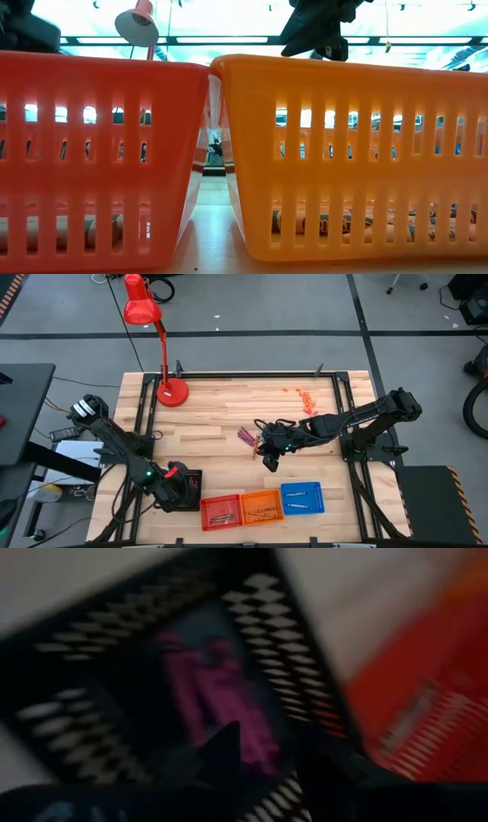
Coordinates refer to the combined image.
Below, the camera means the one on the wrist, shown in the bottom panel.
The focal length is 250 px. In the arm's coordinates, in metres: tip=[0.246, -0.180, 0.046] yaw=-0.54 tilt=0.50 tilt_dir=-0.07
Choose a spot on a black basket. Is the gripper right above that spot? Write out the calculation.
Black basket: pixel (191, 693)
Spot straight below the gripper: (227, 708)
Error right in the image ~ -0.021 m
Error up in the image ~ 0.010 m
Image right, in the arm's axes = (cos(yaw), sin(yaw)) = (cos(-0.54), sin(-0.54)) = (0.858, -0.514)
Image up, in the arm's axes = (-sin(yaw), cos(yaw)) = (0.514, 0.858)
Move = error right * image right + error up * image up = -0.021 * (0.858, -0.514) + 0.010 * (0.514, 0.858) = (-0.013, 0.019) m
Target = tip + move = (0.246, -0.180) + (-0.013, 0.019) = (0.233, -0.161) m
Distance to move = sqrt((-0.013)**2 + 0.019**2) = 0.023 m
Lined up (within 0.02 m)? 0.023 >= 0.02, so no
